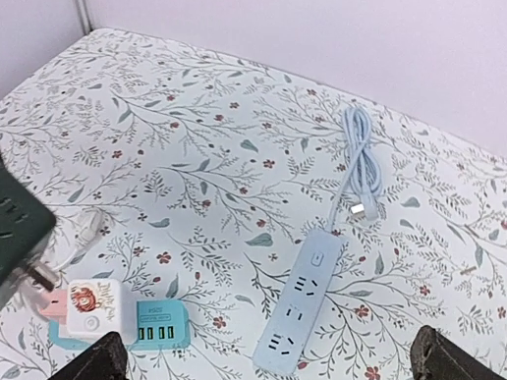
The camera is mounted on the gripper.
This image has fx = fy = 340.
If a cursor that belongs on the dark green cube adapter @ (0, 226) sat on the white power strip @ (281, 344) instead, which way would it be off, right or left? Right
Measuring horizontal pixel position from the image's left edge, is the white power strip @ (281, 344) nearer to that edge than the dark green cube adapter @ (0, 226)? No
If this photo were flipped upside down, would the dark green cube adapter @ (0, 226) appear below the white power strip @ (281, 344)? Yes
